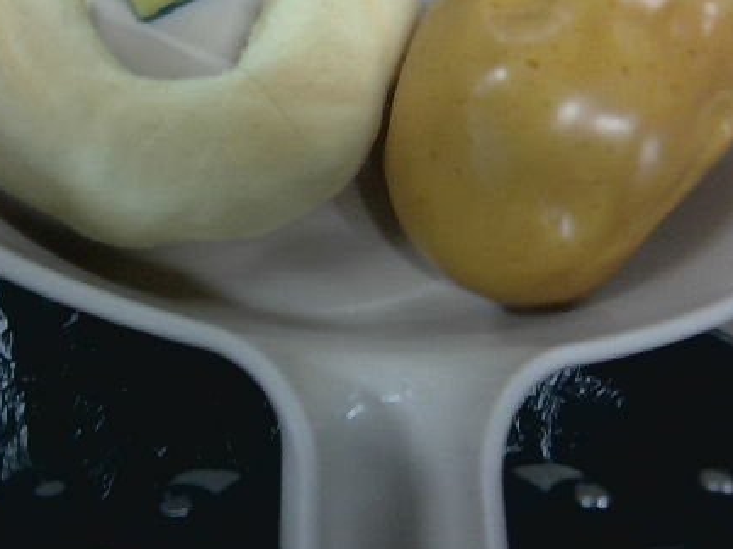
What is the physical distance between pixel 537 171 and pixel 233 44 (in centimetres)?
8.2

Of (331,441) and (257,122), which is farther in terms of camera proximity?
(257,122)

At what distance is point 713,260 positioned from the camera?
158mm

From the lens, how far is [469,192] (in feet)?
0.475

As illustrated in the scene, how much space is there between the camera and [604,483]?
0.108 m

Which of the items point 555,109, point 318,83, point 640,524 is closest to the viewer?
point 640,524

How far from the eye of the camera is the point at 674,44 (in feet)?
0.448

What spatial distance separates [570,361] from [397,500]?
0.123 feet

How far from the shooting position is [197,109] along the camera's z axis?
0.144m

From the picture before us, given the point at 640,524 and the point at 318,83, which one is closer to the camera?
the point at 640,524

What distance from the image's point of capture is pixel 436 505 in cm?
11.1

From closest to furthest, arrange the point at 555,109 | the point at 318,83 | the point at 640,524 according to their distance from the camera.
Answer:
the point at 640,524
the point at 555,109
the point at 318,83

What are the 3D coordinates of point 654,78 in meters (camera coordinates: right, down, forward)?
(0.048, -0.033, 0.134)

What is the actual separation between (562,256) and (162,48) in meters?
0.101

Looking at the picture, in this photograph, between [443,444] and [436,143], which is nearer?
[443,444]

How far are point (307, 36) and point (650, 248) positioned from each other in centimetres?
8.4

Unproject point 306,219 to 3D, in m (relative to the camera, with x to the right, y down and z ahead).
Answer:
(-0.013, -0.012, 0.177)

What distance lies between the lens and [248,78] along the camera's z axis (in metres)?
0.149

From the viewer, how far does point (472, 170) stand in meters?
0.142

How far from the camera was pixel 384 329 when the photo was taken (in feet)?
0.548

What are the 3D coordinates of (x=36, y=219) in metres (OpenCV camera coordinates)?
(-0.066, -0.011, 0.154)

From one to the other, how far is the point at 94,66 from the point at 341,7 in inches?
2.04
